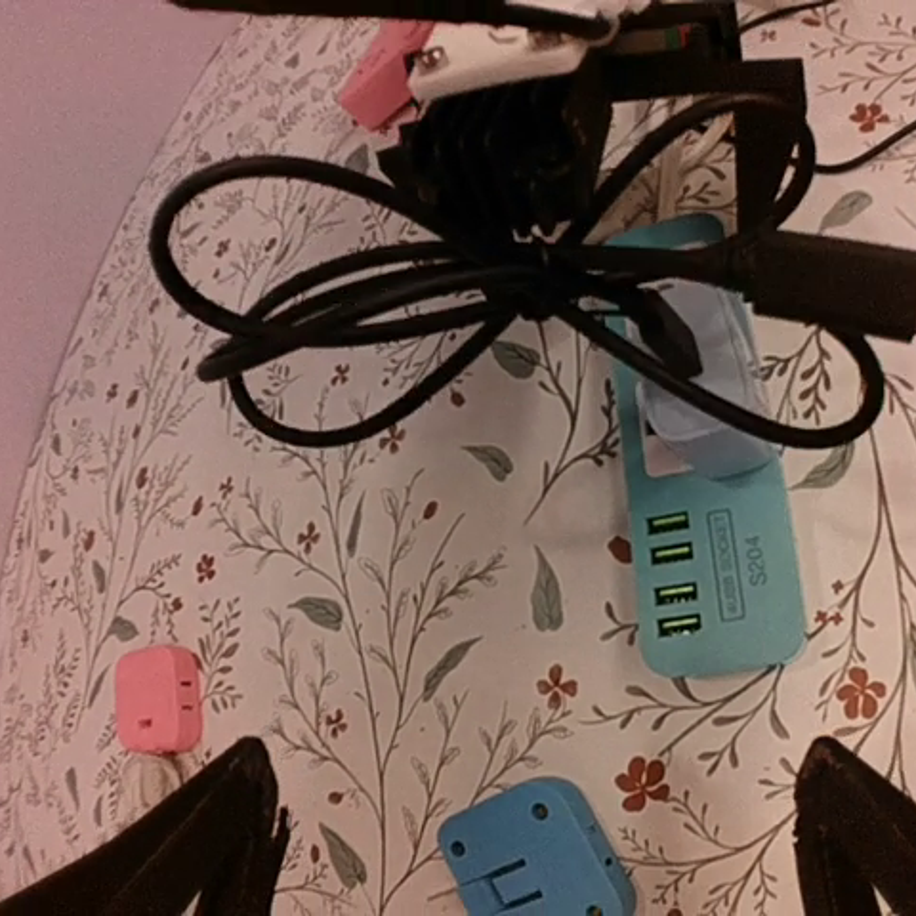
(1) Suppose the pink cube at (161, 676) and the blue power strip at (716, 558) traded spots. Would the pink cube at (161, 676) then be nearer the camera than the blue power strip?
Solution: yes
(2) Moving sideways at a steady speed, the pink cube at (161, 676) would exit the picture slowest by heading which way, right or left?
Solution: right
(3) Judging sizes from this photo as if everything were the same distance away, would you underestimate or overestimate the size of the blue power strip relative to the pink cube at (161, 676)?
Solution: overestimate
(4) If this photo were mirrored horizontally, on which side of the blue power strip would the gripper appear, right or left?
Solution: right
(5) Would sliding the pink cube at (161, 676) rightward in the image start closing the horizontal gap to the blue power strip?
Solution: yes
